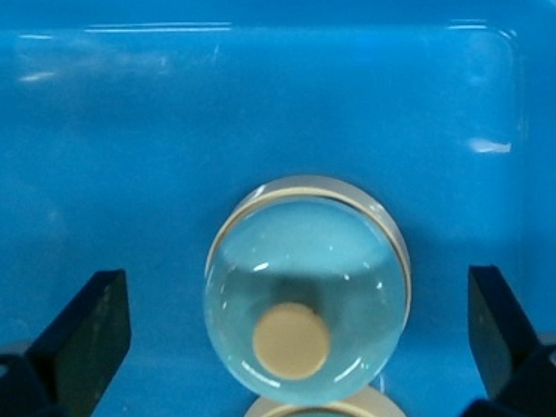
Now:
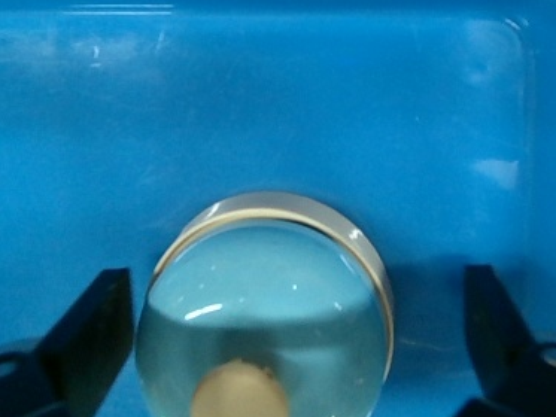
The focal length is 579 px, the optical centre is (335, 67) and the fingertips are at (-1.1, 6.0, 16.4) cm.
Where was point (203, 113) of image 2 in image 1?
[251, 111]
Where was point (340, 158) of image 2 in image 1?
[365, 146]
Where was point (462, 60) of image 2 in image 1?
[465, 65]
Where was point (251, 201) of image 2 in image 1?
[292, 182]
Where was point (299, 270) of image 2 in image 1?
[333, 235]
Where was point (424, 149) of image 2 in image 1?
[434, 138]
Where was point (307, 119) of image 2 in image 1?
[337, 115]
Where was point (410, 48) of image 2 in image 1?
[421, 55]
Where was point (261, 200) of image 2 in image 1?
[300, 181]
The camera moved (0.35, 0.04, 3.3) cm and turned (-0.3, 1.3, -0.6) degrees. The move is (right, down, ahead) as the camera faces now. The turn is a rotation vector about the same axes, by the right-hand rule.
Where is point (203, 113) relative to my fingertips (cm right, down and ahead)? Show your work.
Match in image 1: (251, 111)
Lens distortion: small
With the camera's turn undone = (251, 111) rotated by (0.3, -1.3, 0.6) degrees = (237, 107)
Shift in x = 237 − 203 = 34 px
Pixels from centre = 237 − 335 = -98 px
Depth = (focal length × move right − pixels from centre × move ahead) ÷ shift = (579 × 0.35 − (-98) × 3.3) ÷ 34 = (202.65 − (-323.4)) ÷ 34 = 526.05 ÷ 34 = 15.5 cm
Right of the camera = (x − centre x) × depth ÷ focal length = (203 − 335) × 15.5 ÷ 579 = -3.5 cm
Down from the camera = (y − centre y) × depth ÷ focal length = (113 − 67) × 15.5 ÷ 579 = 1.2 cm
From the fingertips = (right, down, depth) − fingertips = (-3.5, 1.2, 15.5) − (-1.1, 6.0, 16.4) = (-2.4, -4.8, -0.9) cm
If I closed now, would that point be between the fingertips? no
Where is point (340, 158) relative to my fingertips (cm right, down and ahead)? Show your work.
Match in image 1: (365, 146)
Lens distortion: small
With the camera's turn undone = (365, 146) rotated by (0.3, -1.3, 0.6) degrees = (351, 143)
Shift in y = 143 − 158 = -15 px
Pixels from centre = 143 − 67 = 76 px
Depth = (focal length × move down − pixels from centre × move ahead) ÷ shift = (579 × 0.04 − 76 × 3.3) ÷ (-15) = (23.16 − 250.8) ÷ (-15) = -227.64 ÷ (-15) = 15.2 cm
Right of the camera = (x − centre x) × depth ÷ focal length = (340 − 335) × 15.2 ÷ 579 = 0.1 cm
Down from the camera = (y − centre y) × depth ÷ focal length = (158 − 67) × 15.2 ÷ 579 = 2.4 cm
From the fingertips = (right, down, depth) − fingertips = (0.1, 2.4, 15.2) − (-1.1, 6.0, 16.4) = (1.2, -3.6, -1.2) cm
If I closed now, would that point be between the fingertips? no
